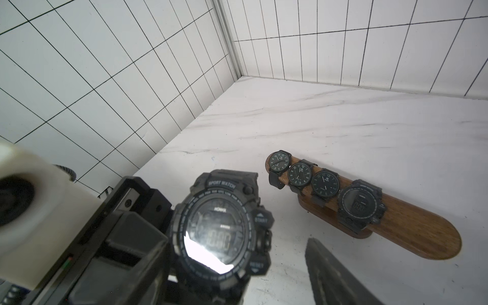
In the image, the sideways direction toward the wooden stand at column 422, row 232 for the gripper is right.
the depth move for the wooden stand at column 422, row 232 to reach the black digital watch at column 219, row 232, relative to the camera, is closer
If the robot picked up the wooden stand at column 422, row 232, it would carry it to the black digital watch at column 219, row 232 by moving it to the left in the frame.
